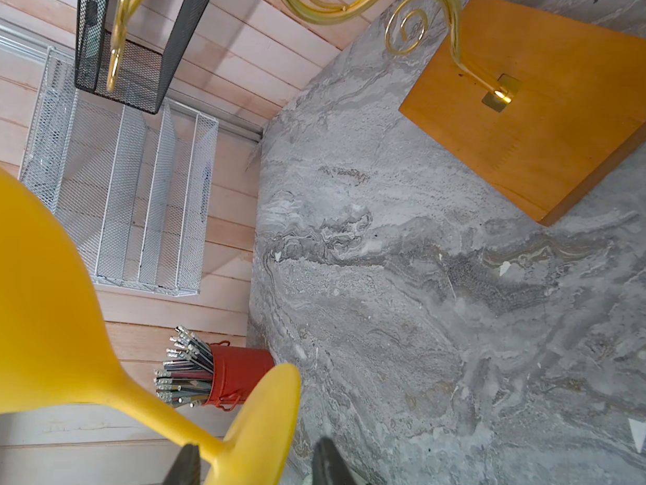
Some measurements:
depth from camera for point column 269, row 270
67.9 cm.
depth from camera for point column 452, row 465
34.6 cm.
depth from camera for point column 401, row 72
50.3 cm.
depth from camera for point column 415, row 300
41.3 cm.
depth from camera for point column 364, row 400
43.8 cm.
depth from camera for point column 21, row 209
9.8 cm.
